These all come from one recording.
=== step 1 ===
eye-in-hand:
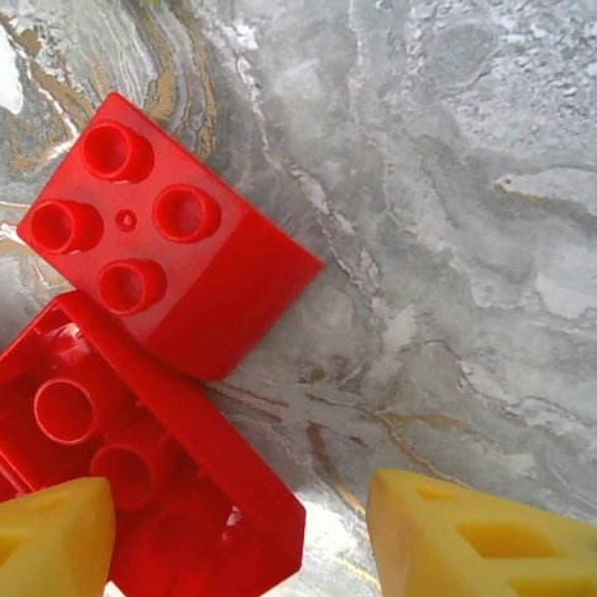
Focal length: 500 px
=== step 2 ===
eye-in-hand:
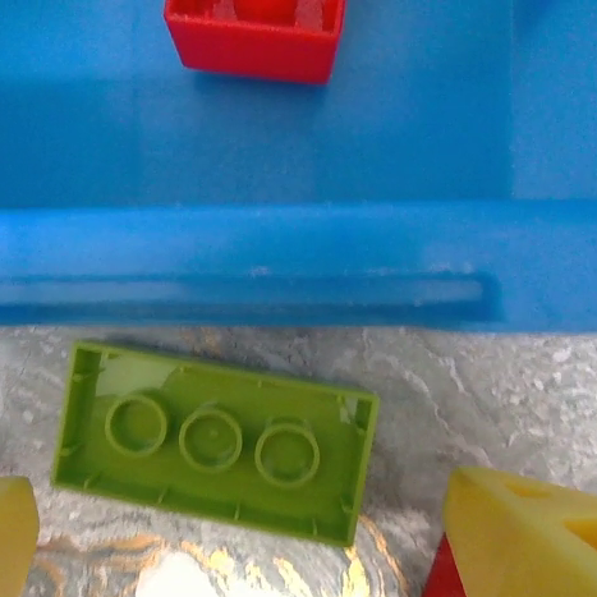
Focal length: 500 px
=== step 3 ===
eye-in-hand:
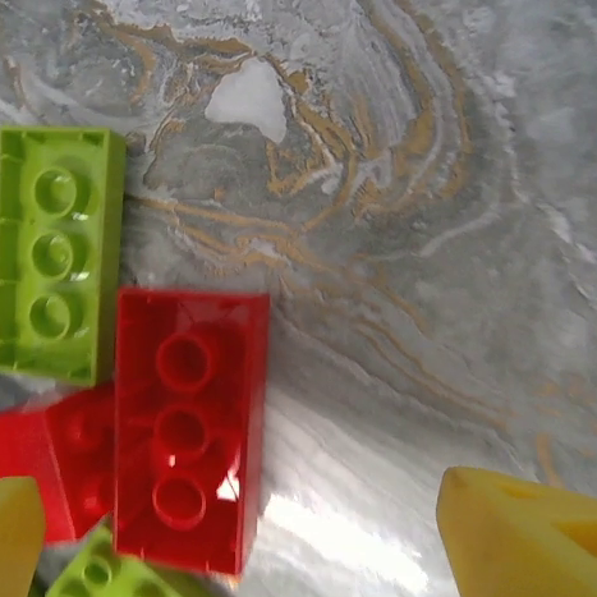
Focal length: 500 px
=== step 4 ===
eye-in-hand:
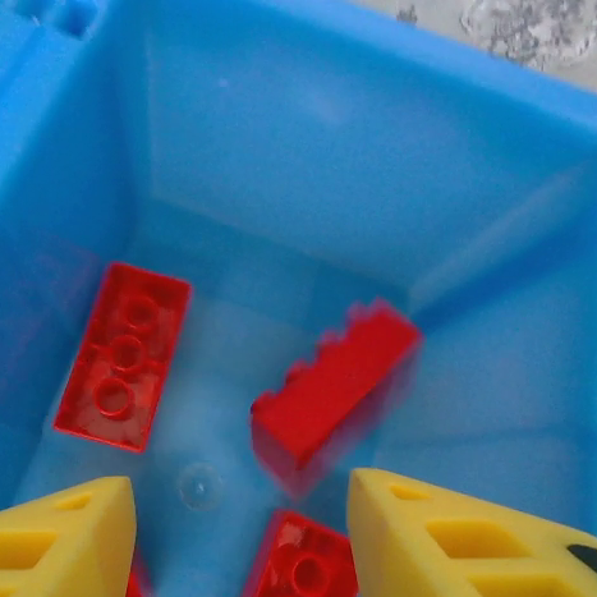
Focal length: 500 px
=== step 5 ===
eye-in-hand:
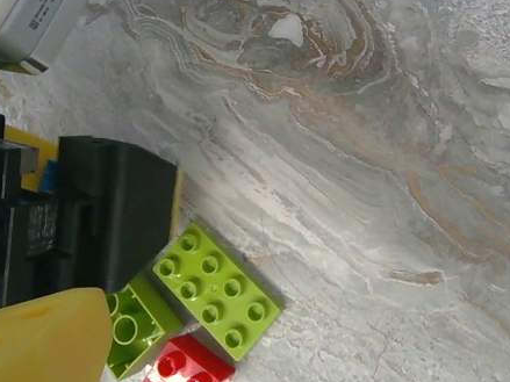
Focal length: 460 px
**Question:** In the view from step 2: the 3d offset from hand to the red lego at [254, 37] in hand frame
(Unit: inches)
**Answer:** 0 inches to the right, 3 inches up and 1 inch forward in the gripper frame.

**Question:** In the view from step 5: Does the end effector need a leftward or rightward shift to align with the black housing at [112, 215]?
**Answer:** The black housing at [112, 215]? left.

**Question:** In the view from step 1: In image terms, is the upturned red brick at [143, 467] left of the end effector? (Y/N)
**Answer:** Y

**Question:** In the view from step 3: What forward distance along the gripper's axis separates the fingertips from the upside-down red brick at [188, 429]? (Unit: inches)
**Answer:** 1 inch in the pointing direction.

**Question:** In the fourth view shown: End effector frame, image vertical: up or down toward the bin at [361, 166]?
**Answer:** Should be up.

